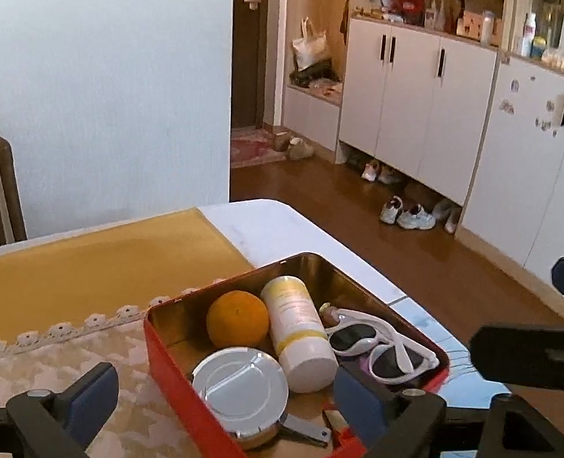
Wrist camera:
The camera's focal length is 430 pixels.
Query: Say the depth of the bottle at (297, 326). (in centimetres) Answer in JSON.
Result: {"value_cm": 34.2}
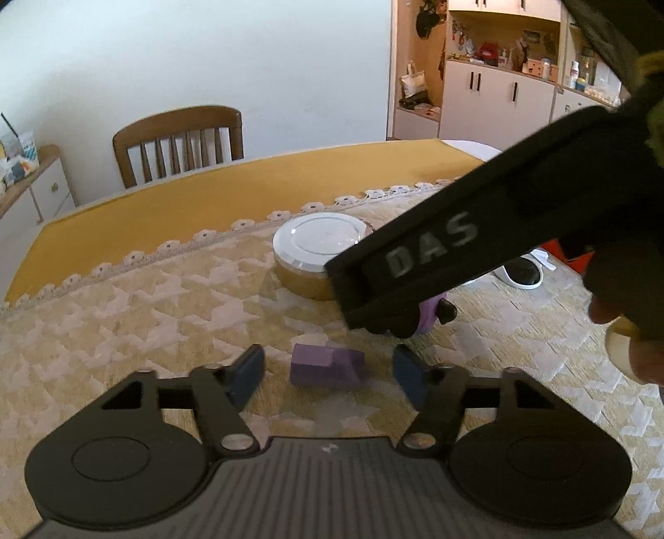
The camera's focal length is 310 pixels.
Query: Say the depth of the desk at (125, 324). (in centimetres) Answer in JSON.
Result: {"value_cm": 18.0}
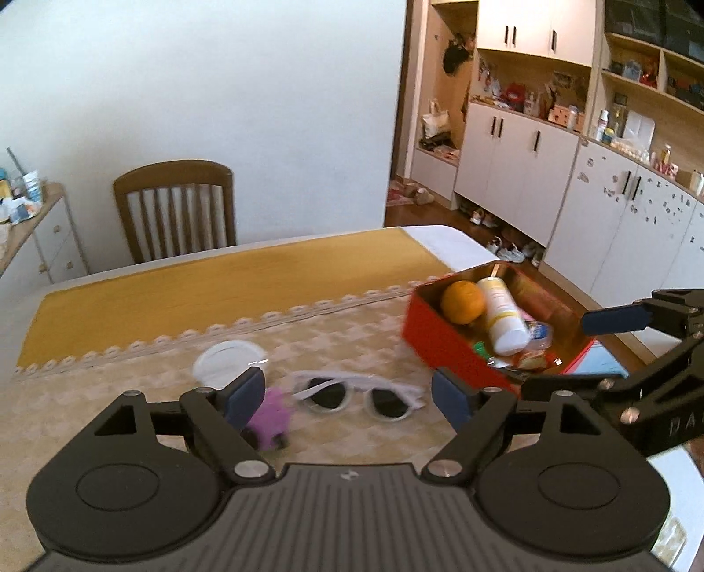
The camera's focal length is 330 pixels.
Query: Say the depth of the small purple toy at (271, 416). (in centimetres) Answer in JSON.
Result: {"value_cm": 24.8}
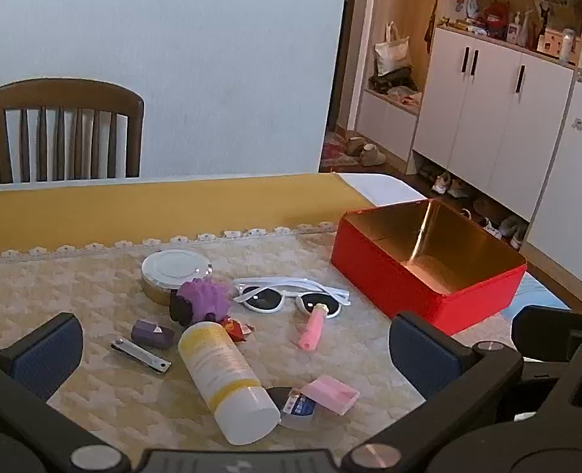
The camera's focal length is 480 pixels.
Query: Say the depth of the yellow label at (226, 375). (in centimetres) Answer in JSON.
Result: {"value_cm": 35.3}
